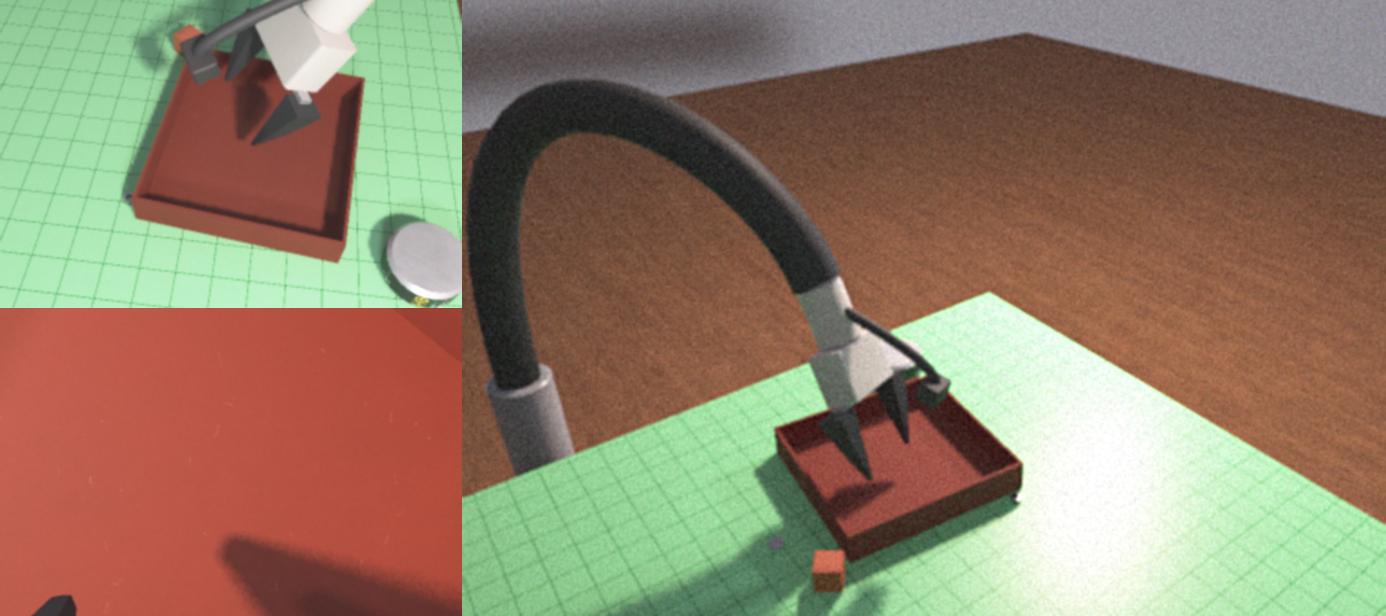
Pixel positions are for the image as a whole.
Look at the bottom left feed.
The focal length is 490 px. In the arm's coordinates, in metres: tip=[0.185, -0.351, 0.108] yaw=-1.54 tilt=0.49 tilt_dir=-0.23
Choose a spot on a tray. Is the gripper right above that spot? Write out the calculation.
Tray: pixel (256, 500)
Spot straight below the gripper: (254, 545)
Offset right in the image: about 0.000 m
Offset up in the image: about 0.015 m
Image right, in the arm's axes = (cos(yaw), sin(yaw)) = (cos(-1.54), sin(-1.54)) = (0.031, -1.000)
Image up, in the arm's axes = (-sin(yaw), cos(yaw)) = (1.000, 0.031)
Move = offset right * image right + offset up * image up = 0.000 * (0.031, -1.000) + 0.015 * (1.000, 0.031) = (0.015, 0.000) m
Goal = tip + move = (0.185, -0.351) + (0.015, 0.000) = (0.200, -0.351) m
Distance to move = sqrt(0.015^2 + 0.000^2) = 0.015 m
Lined up (within 0.02 m)? 0.015 < 0.02, so yes
